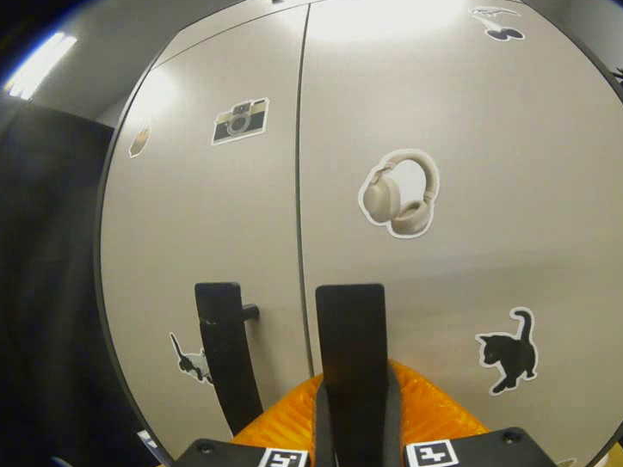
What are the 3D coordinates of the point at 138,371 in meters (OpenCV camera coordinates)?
(-0.172, 0.139, 0.193)

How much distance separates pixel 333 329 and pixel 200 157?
16.9cm

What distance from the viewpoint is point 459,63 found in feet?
0.464

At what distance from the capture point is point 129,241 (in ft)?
0.685

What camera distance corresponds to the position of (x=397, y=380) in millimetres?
103

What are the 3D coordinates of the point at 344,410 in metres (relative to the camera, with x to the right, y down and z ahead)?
(0.011, 0.086, 0.096)

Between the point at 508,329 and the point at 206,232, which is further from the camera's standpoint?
the point at 206,232

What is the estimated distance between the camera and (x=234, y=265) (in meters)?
0.168

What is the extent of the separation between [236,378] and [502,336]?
0.140 meters

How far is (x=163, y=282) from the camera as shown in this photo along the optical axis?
0.187m

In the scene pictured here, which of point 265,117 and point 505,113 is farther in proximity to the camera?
point 265,117

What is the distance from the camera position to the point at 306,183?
160 millimetres

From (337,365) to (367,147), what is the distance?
0.429 feet

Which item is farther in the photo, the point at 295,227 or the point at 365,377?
the point at 295,227

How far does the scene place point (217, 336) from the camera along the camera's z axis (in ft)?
0.383

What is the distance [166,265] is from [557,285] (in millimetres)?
258

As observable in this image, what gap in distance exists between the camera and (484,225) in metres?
0.124

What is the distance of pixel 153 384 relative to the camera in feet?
0.607

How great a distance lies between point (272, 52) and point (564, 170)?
248 mm

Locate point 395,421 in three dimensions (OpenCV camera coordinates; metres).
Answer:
(0.026, 0.073, 0.070)

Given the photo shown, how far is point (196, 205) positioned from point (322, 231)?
9.7cm
